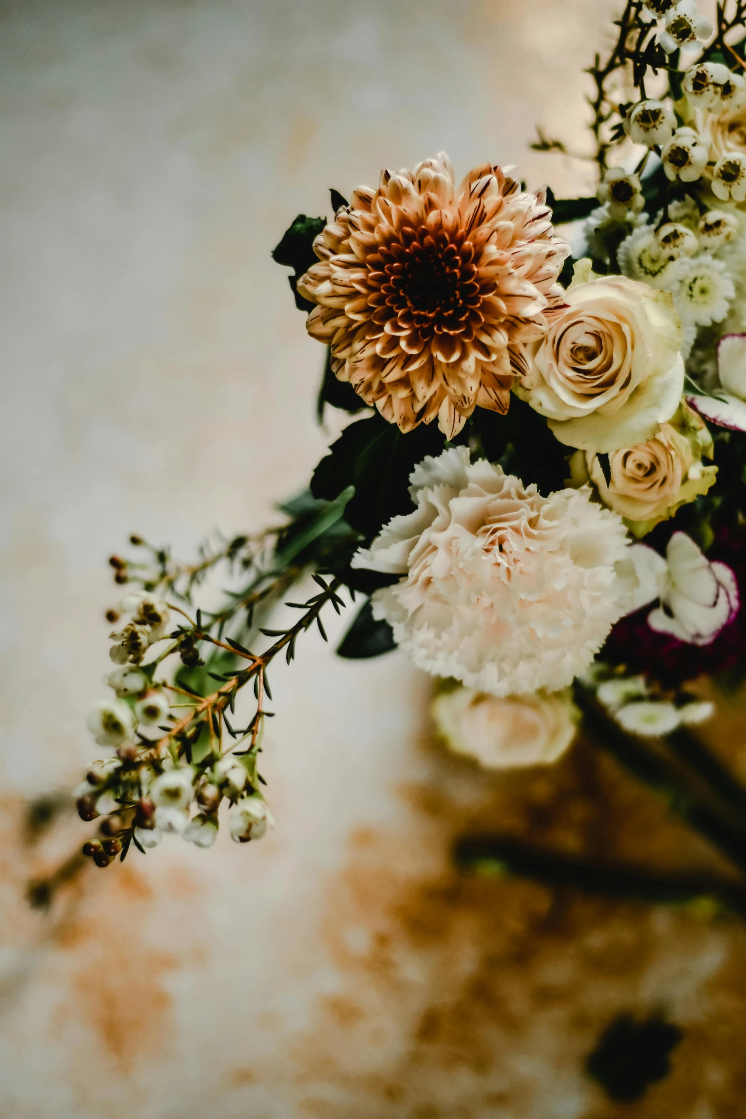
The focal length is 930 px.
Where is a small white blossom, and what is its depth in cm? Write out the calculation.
Position in the image: (701, 290)
Edges: (693, 257), (709, 324)
Size in pixels = √((709 - 693)² + (324 - 257)²) = 69 px
True size ≈ 2.2 cm
Distance = focal length × true size / size in pixels = 930 × 2.2 / 69 = 29.7 cm
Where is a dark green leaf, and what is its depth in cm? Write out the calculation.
Position in the image: (299, 252)
Edges: (295, 305), (303, 214)
Size in pixels = √((303 - 295)² + (305 - 214)²) = 91 px
True size ≈ 2.7 cm
Distance = focal length × true size / size in pixels = 930 × 2.7 / 91 = 27.6 cm
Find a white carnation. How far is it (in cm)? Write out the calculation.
Position in the image: (499, 576)
Edges: (382, 529), (613, 624)
Size in pixels = √((613 - 382)² + (624 - 529)²) = 250 px
True size ≈ 7.3 cm
Distance = focal length × true size / size in pixels = 930 × 7.3 / 250 = 27.2 cm
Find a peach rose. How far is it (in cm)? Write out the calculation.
Position in the image: (607, 365)
Edges: (576, 445), (639, 282)
Size in pixels = √((639 - 576)² + (445 - 282)²) = 175 px
True size ≈ 4.7 cm
Distance = focal length × true size / size in pixels = 930 × 4.7 / 175 = 25.0 cm
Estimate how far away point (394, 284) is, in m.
0.241
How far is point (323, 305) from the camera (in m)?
0.246
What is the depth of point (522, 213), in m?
0.236
